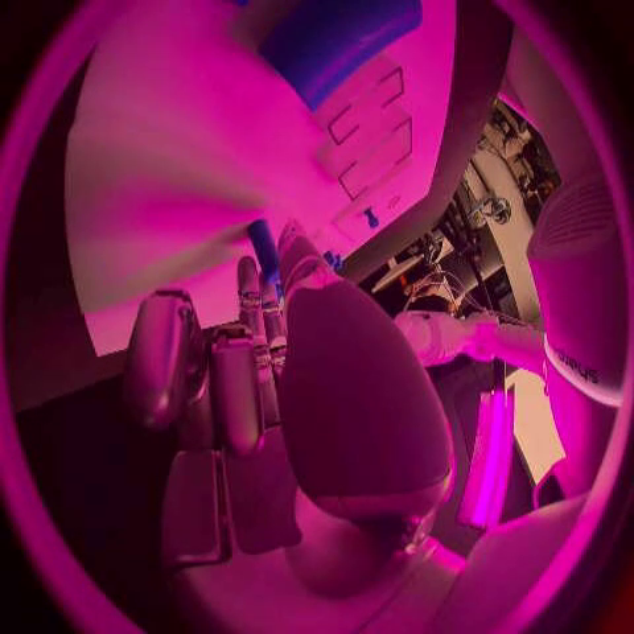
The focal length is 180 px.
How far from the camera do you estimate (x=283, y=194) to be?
0.129 m

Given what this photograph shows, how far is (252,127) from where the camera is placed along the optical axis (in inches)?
2.85

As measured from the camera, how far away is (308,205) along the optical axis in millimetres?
156

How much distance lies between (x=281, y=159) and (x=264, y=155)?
1.3 centimetres

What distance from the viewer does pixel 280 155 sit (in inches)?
3.83

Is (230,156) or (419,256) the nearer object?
(230,156)

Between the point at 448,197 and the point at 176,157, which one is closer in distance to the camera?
the point at 176,157

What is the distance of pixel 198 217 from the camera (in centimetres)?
9.9

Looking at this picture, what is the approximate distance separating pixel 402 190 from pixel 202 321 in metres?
0.313

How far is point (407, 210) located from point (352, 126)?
27.2 centimetres

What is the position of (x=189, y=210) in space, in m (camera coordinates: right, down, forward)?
(-0.079, -0.054, 0.090)

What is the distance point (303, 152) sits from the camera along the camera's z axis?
0.103 m

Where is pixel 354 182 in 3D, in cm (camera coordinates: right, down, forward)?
(3.5, -8.9, 13.1)

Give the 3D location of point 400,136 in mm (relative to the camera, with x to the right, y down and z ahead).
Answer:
(68, -111, 101)

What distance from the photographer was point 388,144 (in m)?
0.108

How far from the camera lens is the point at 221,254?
0.468 ft

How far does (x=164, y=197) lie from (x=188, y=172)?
0.73 inches

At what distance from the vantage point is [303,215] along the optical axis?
166 millimetres

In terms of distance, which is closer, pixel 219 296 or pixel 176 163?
pixel 176 163

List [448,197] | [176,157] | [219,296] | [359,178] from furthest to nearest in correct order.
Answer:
[448,197] → [219,296] → [359,178] → [176,157]

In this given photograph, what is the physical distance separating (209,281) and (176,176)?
0.105 m

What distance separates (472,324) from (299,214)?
1.695ft

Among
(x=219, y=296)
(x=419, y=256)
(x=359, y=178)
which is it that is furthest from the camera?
(x=419, y=256)
